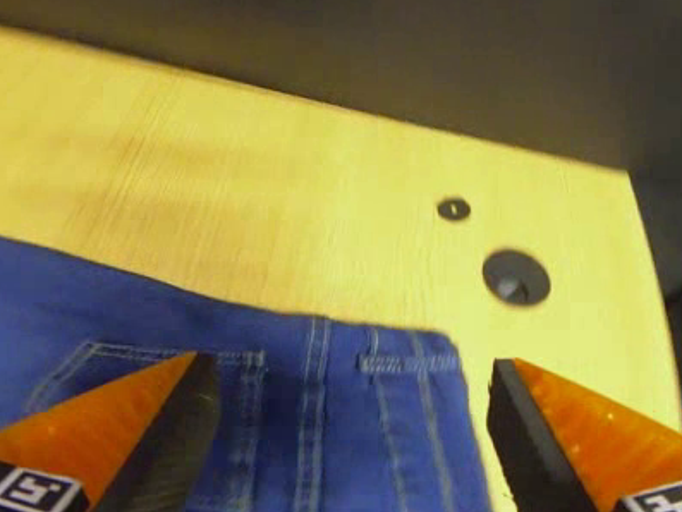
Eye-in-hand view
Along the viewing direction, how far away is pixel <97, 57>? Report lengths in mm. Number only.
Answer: 345
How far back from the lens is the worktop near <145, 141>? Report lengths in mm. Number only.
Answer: 323
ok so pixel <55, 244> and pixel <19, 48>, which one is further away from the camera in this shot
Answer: pixel <19, 48>
